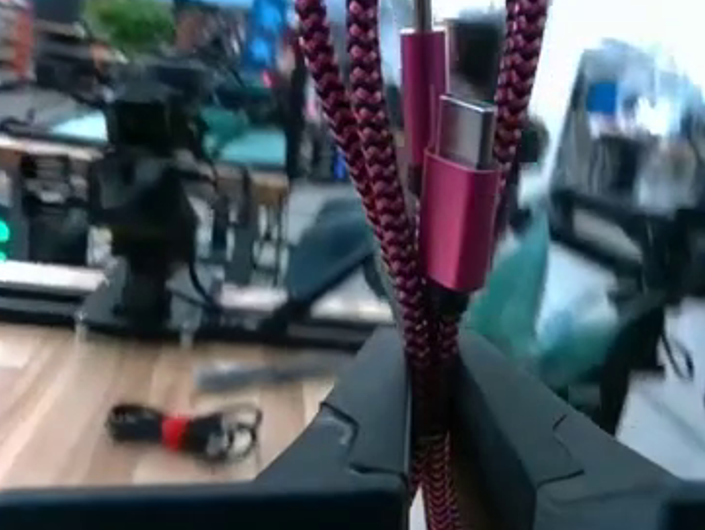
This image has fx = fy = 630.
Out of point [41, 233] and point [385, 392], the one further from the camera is point [41, 233].
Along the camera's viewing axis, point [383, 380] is 8.5 cm out.
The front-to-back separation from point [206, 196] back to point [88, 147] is 116.3 cm.
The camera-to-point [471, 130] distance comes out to 8.1 cm.
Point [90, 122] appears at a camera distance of 207.3 cm.
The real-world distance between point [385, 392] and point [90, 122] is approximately 221.6 cm.
